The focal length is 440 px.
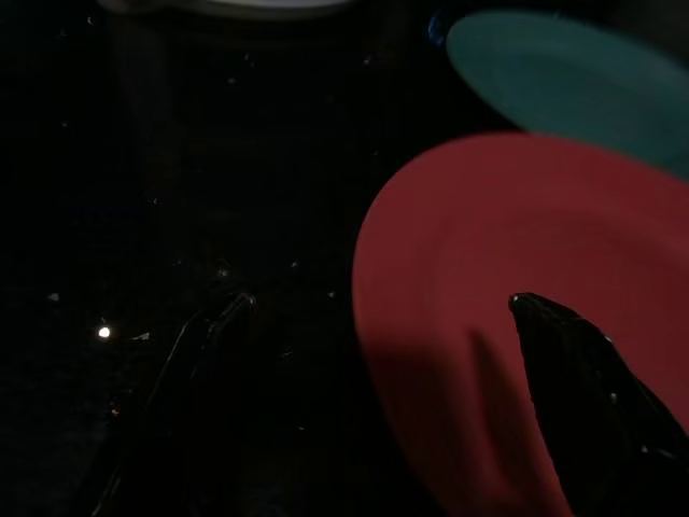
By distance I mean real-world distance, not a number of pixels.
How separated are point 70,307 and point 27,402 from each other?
32 mm

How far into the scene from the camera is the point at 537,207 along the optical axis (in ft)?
0.66

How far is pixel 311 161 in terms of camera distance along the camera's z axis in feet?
0.69

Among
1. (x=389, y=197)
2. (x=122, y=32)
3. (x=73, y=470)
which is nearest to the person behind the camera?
(x=73, y=470)

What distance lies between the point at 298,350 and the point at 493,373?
6.4cm

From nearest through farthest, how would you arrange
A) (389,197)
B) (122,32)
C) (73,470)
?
(73,470)
(389,197)
(122,32)

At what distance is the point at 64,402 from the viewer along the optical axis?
0.396ft

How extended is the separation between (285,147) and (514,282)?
0.12 metres

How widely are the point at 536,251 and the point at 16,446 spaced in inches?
7.48

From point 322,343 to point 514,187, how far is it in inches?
4.63

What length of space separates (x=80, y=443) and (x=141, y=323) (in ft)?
0.13

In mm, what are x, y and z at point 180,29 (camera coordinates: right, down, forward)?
(-104, -143, 270)

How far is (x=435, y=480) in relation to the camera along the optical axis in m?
0.11

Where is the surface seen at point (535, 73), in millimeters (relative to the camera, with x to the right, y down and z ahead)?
(138, -134, 314)

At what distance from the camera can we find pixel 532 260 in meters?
0.18

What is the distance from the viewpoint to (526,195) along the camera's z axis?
0.658ft

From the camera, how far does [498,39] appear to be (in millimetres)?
318

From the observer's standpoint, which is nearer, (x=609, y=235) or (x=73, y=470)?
(x=73, y=470)

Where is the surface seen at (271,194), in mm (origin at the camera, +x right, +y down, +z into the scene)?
(-32, -28, 190)

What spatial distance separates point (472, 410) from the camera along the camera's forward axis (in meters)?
0.13

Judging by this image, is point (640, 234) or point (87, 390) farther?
point (640, 234)

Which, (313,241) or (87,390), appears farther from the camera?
(313,241)

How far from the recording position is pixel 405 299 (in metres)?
0.14
